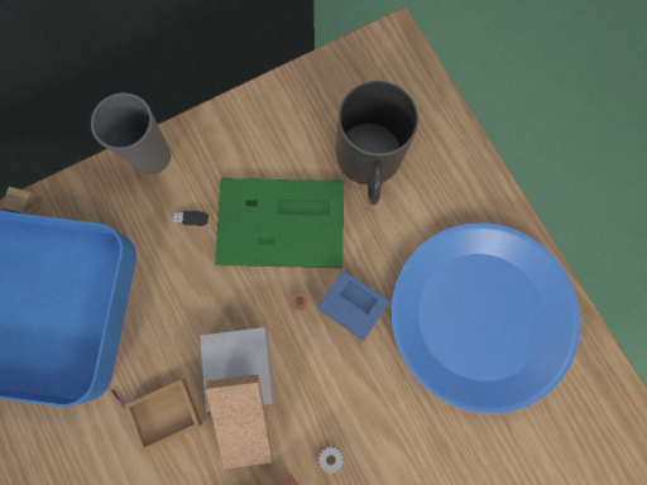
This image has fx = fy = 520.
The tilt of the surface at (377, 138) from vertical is 90 degrees.
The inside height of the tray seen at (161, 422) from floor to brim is 1.2 centimeters.
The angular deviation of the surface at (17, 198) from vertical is 90 degrees.
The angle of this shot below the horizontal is 79 degrees.
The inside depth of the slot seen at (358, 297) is 0.7 centimeters.
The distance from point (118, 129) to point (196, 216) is 14.0 centimeters.
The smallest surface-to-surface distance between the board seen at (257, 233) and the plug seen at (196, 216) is 1.4 centimeters.
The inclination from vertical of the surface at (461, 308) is 90 degrees.
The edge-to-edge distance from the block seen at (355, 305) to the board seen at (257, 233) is 0.8 centimeters.
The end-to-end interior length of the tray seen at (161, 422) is 6.3 centimeters.
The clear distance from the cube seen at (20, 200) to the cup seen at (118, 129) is 12.5 centimeters.
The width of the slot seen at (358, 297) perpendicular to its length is 2.2 centimeters.
